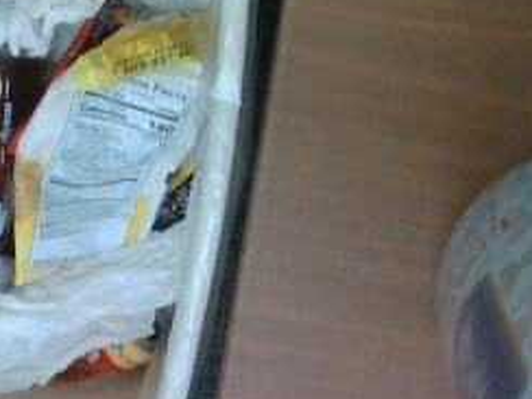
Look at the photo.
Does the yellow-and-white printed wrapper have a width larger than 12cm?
nope
